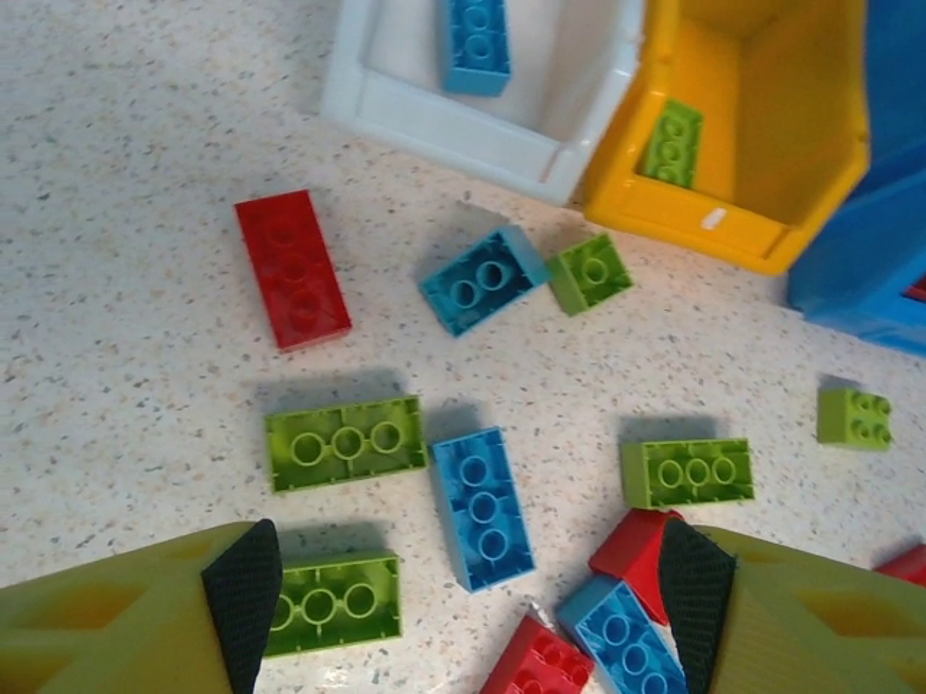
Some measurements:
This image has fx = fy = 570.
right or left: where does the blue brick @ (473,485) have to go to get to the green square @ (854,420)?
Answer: right
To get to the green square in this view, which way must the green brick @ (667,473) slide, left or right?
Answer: right
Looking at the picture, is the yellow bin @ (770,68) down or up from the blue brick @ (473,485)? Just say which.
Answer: up
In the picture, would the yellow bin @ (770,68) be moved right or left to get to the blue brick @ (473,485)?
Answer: left
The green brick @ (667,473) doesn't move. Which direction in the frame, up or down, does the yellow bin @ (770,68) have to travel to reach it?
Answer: down
